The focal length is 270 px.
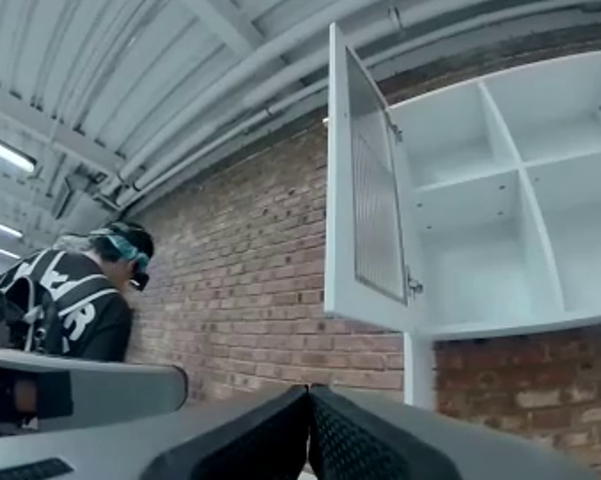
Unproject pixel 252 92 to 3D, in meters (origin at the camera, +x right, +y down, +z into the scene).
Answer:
(-0.276, -0.840, 1.420)

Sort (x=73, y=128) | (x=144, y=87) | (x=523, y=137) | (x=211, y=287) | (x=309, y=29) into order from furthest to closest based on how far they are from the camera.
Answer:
(x=73, y=128)
(x=144, y=87)
(x=211, y=287)
(x=309, y=29)
(x=523, y=137)

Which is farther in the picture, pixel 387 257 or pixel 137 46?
pixel 137 46

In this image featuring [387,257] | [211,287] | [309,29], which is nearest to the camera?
[387,257]

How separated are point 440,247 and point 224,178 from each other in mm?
1501

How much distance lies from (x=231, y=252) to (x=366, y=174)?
44.17 inches

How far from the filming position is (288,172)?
141.6cm

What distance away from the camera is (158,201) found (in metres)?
2.45

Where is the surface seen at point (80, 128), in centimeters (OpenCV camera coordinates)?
(-212.7, -109.3, 209.5)

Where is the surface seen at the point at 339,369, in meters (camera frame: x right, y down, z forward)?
(0.132, 0.444, 0.853)

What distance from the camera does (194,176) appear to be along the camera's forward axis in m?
2.15

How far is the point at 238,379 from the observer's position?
1.08 metres

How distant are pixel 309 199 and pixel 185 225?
1.09 metres

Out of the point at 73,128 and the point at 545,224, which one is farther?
the point at 73,128

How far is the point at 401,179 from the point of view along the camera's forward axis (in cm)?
64.4

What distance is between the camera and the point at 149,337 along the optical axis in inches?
64.86

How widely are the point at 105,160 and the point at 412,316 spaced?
3048 millimetres

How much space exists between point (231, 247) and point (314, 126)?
82.1 cm

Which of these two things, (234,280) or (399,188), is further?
(234,280)

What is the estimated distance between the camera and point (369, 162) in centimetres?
46.7

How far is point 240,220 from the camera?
1.50m

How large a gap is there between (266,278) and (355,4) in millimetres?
1284

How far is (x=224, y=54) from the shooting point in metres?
1.55
